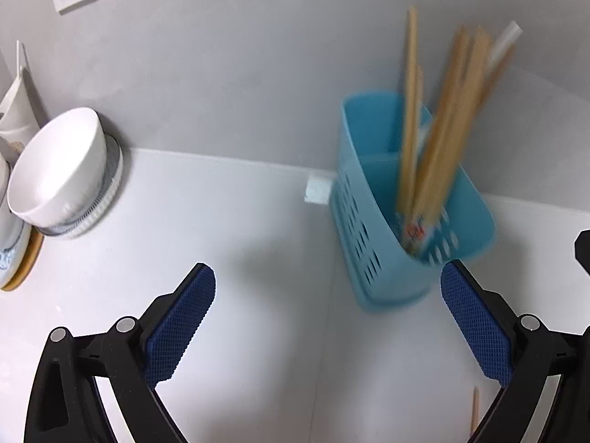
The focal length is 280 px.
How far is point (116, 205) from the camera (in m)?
0.33
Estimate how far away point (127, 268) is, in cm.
28.2
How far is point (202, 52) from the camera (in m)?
0.21
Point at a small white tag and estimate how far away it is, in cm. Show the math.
Pixel: (317, 193)
Endpoints: (315, 204), (321, 176)
Size in the image = √((321 - 315)² + (204 - 176)²) = 29 px
True size ≈ 3.7 cm
Depth = focal length · true size / size in the image = 280 · 3.7 / 29 = 35.7 cm
